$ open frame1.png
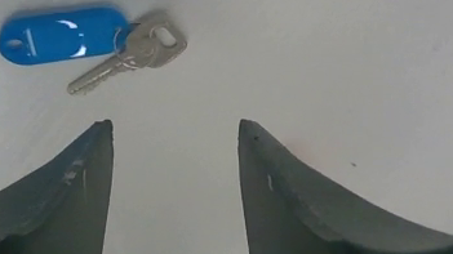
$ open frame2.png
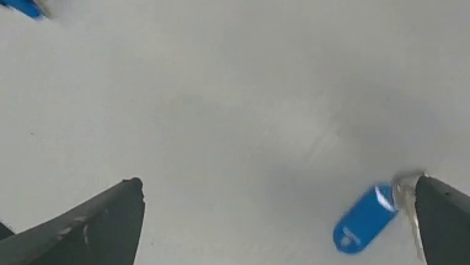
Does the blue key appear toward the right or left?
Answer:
right
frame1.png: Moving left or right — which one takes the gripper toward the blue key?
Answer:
left
